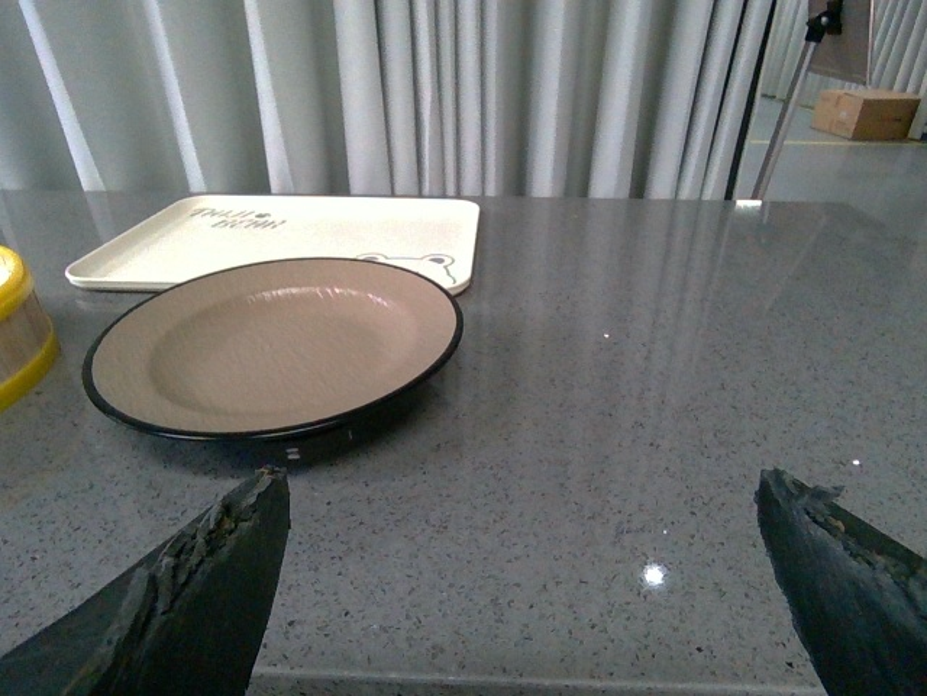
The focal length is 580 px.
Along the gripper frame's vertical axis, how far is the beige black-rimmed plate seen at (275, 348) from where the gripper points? Go 4.8 in down.
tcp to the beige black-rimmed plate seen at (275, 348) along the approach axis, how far 10.4 in more.
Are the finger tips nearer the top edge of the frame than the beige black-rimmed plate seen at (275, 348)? No.
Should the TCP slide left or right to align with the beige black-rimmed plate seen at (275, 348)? Left for the beige black-rimmed plate seen at (275, 348).
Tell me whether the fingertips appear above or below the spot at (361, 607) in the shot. In the shot, the fingertips are above the spot at (361, 607).
